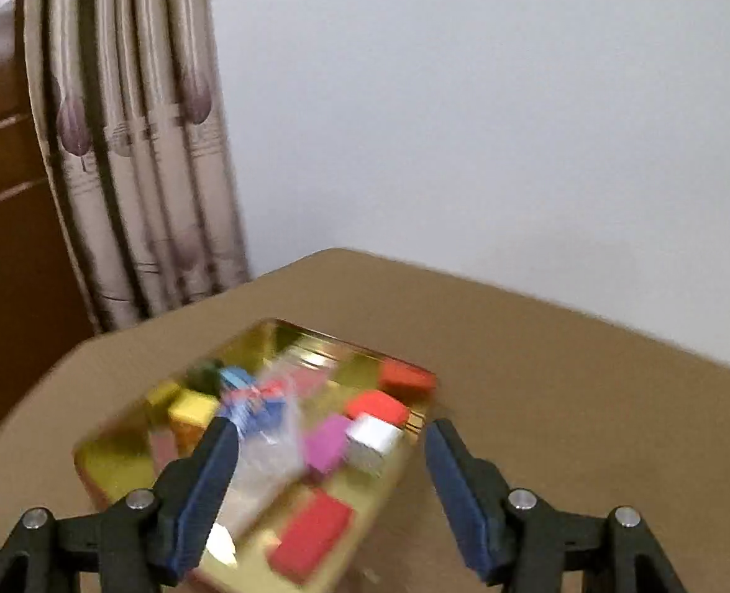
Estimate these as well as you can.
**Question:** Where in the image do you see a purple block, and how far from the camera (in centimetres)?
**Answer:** (x=328, y=442), 28.8 centimeters

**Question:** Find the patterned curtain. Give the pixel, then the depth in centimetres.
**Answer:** (x=132, y=141), 66.7 centimeters

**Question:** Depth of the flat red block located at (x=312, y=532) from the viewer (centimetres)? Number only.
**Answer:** 21.7

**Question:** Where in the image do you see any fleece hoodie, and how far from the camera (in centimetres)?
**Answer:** Not in the image

